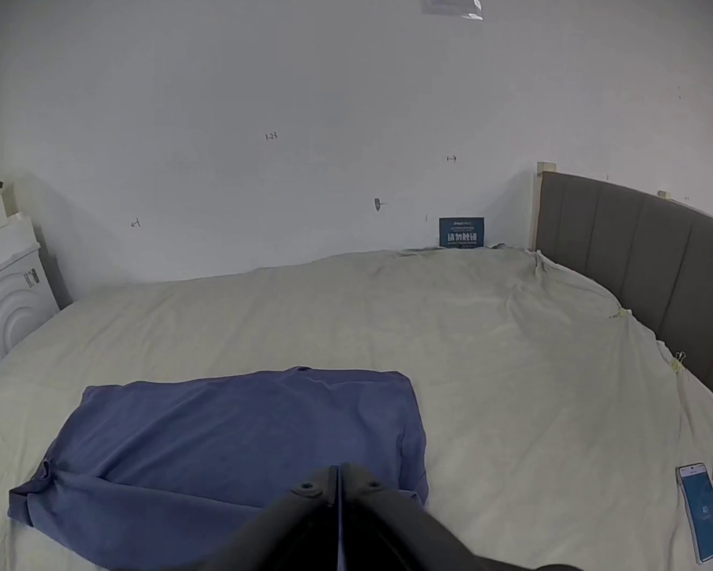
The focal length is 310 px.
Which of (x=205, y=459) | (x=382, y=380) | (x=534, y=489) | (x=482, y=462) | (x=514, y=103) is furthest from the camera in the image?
(x=514, y=103)

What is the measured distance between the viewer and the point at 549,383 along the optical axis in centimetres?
40.8

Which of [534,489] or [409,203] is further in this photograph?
[409,203]

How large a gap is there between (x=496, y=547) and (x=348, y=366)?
1.172 ft

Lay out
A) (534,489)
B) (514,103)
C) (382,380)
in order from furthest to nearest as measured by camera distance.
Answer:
(514,103)
(382,380)
(534,489)

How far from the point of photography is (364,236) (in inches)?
44.08

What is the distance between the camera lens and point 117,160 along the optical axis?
37.37 inches

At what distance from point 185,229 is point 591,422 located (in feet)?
4.36

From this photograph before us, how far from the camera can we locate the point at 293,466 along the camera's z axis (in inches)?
12.68

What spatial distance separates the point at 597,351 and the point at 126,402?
0.88 meters

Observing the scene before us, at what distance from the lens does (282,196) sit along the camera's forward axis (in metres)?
1.06

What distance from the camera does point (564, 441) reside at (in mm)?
309

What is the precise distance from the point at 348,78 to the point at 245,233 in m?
0.67

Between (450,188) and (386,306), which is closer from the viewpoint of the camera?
(386,306)

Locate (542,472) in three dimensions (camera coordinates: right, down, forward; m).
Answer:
(0.232, 0.216, 0.279)

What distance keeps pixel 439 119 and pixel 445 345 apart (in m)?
0.82

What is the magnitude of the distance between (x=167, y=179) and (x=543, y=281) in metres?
1.31

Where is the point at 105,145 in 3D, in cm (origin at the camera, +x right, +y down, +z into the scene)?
(-101.8, -63.8, 91.5)

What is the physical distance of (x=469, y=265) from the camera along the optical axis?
884mm

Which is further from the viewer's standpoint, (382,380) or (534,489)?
(382,380)

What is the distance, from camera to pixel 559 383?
1.322 feet

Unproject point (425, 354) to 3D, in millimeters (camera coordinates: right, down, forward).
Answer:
(122, 118, 517)

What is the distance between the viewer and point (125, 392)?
451mm
